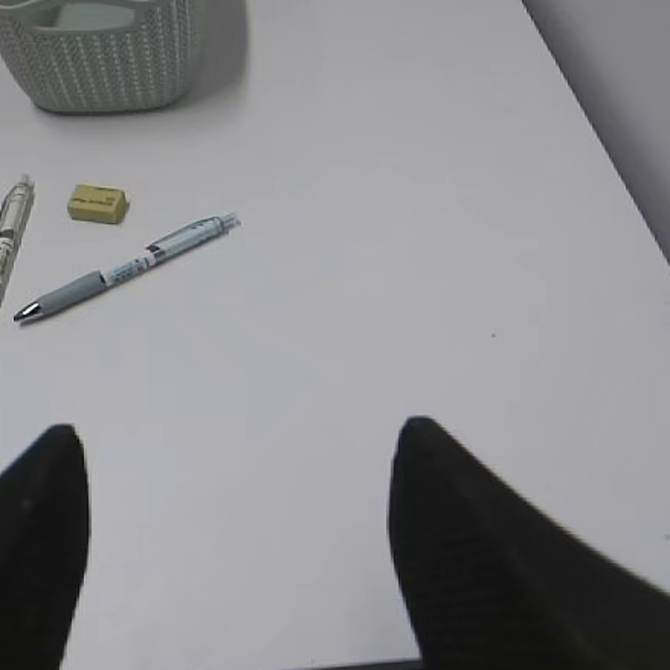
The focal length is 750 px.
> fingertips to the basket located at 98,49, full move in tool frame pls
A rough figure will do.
That's 8cm left, 3cm up and 41cm forward.
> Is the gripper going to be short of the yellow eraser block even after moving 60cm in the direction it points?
no
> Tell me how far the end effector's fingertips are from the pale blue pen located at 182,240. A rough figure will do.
It's 33cm.
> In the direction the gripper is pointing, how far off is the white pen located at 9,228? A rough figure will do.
Still 34cm.
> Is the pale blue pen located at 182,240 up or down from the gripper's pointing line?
Shift down.
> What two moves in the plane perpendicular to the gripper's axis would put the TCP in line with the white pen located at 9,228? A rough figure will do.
Go 13cm left and 6cm down.
